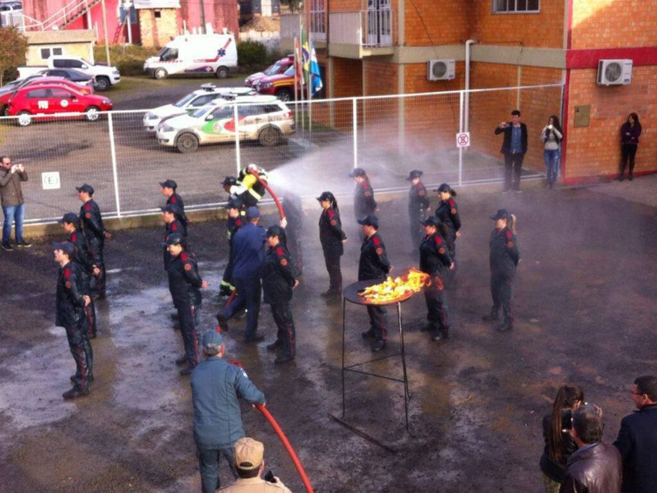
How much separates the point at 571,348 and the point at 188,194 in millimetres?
11170

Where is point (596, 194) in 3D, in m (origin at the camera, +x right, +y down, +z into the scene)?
(6.05, -1.18, 18.17)

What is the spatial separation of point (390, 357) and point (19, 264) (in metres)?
7.76

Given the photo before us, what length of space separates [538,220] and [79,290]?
1026cm

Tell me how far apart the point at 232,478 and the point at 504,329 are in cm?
462

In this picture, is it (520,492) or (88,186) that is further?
(88,186)

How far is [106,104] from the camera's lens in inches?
1258

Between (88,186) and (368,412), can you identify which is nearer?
(368,412)

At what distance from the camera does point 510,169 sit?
18.4 m

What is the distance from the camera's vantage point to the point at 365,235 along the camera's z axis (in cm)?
1034

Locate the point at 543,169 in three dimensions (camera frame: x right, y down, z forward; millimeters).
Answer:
(5205, -1867, 19418)

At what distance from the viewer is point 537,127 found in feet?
64.4

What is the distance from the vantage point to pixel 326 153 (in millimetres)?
21547

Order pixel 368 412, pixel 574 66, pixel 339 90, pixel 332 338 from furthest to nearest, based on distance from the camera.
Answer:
pixel 339 90
pixel 574 66
pixel 332 338
pixel 368 412

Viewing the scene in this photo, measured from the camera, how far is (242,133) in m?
23.0

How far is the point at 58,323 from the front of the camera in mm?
8963

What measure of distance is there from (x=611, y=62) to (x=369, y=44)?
298 inches

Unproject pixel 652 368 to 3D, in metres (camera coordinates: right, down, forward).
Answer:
(3.76, 1.42, 9.31)

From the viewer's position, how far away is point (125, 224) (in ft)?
55.5

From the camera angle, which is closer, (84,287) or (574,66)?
(84,287)

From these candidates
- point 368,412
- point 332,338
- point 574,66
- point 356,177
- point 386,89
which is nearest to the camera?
point 368,412

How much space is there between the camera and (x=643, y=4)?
60.6ft

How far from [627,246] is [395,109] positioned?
9.46 metres
